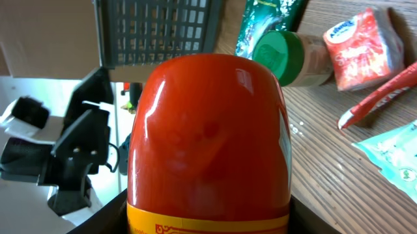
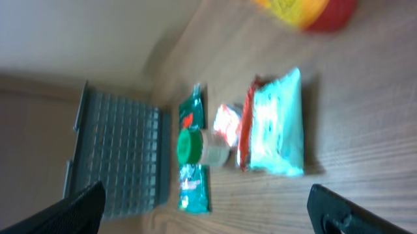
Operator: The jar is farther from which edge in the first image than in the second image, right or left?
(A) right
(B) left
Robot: B
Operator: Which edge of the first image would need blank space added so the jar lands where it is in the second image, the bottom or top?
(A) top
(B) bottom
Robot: A
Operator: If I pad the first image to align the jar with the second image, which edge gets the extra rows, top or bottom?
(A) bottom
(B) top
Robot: B
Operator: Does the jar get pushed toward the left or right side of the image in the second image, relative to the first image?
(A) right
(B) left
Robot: B
